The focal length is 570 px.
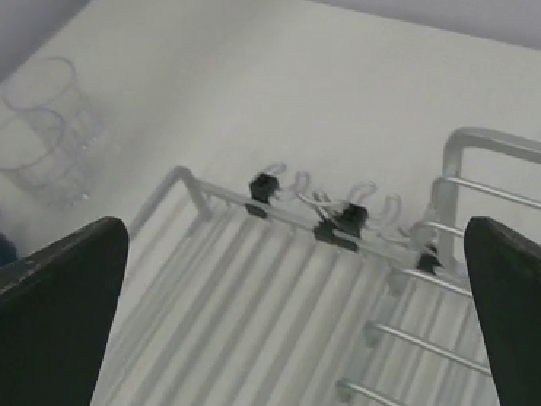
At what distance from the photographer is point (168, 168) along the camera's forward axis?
65.4 centimetres

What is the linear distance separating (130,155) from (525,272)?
613 millimetres

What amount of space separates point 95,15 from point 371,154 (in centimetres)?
50.5

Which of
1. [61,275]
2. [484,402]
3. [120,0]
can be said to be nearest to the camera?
[61,275]

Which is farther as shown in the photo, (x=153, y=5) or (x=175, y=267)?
(x=153, y=5)

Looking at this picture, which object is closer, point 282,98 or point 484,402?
point 484,402

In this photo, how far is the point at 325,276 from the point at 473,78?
0.298 metres

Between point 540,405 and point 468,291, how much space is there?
357 millimetres

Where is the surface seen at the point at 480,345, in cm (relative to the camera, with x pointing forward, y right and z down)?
(47.4, 17.4, 11.8)

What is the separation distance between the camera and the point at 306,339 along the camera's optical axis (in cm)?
51.0

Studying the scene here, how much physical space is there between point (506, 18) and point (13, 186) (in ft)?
2.009

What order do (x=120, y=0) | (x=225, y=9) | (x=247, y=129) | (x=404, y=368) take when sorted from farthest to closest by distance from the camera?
1. (x=120, y=0)
2. (x=225, y=9)
3. (x=247, y=129)
4. (x=404, y=368)

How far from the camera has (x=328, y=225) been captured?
48.5 centimetres

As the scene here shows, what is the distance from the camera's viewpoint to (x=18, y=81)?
0.802m

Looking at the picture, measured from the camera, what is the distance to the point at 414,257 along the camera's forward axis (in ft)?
1.480

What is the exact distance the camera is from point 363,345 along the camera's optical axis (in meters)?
0.494

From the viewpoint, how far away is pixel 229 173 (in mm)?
632

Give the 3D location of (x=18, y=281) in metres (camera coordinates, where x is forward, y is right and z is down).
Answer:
(0.103, -0.044, 0.013)

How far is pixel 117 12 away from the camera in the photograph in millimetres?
854

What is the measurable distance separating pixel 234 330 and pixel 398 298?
0.150 meters

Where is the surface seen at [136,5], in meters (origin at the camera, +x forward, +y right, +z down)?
(0.854, -0.203, -0.299)

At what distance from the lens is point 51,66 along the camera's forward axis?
2.648 ft

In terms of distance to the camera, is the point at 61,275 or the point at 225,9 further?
the point at 225,9
